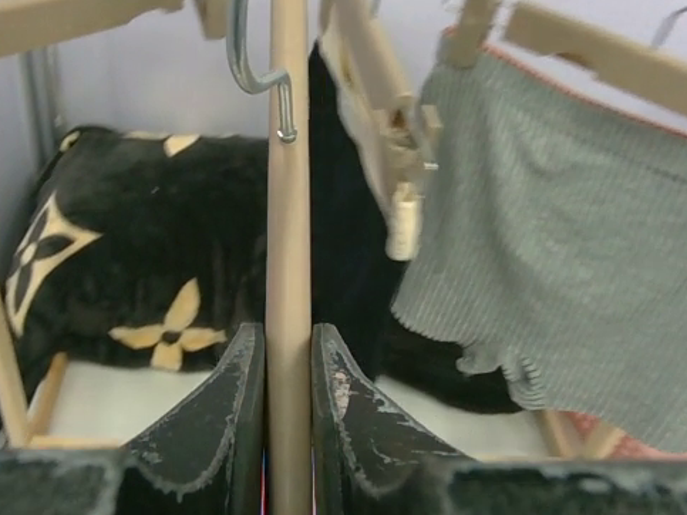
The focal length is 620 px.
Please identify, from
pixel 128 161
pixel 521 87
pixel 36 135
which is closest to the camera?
pixel 521 87

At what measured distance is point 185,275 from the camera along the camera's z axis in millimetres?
669

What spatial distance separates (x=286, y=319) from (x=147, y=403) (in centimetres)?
62.2

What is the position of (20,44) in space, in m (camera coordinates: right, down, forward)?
(-0.177, -0.117, 0.322)

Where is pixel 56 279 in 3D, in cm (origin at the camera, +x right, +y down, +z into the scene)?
(-30.8, 2.4, 63.5)

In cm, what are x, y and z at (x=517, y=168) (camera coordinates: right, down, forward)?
(12.8, -6.6, 46.8)

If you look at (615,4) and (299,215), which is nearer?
(299,215)

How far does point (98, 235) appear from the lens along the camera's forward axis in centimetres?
64.8

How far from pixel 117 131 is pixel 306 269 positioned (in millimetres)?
787

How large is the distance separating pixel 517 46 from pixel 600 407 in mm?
311

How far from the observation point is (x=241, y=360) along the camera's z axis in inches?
4.47

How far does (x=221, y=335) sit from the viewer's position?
0.720 metres

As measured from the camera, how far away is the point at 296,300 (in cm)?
13.5

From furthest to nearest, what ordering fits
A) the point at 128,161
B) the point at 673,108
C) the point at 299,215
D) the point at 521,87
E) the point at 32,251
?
the point at 128,161 > the point at 32,251 > the point at 521,87 > the point at 673,108 > the point at 299,215

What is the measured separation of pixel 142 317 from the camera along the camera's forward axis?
68.5 cm

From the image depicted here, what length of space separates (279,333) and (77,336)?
640mm

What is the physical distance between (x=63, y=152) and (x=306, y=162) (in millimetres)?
747

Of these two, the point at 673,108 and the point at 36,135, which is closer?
the point at 673,108

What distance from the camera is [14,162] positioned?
0.728m

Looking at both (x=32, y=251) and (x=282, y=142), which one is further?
(x=32, y=251)

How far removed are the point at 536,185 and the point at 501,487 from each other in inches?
18.07

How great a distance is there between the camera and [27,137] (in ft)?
2.510

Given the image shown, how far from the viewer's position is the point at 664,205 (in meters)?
0.431
